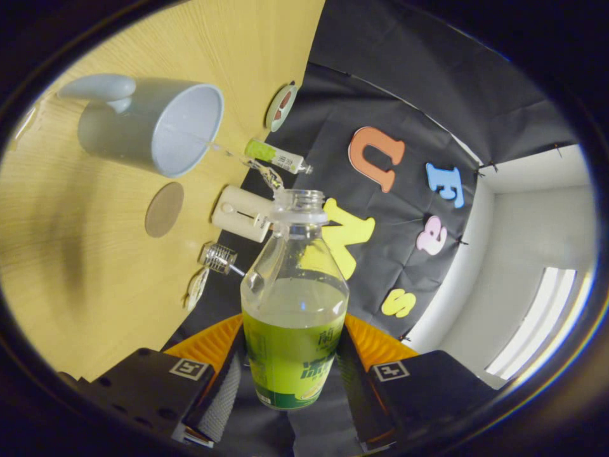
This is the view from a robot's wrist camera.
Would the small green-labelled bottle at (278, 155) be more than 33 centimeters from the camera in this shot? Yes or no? Yes
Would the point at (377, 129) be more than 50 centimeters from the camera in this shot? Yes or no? Yes
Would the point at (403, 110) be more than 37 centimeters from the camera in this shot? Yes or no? Yes
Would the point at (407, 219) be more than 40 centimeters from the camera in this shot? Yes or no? Yes
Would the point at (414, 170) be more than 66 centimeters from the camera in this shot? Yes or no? Yes
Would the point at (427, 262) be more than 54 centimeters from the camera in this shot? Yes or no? Yes
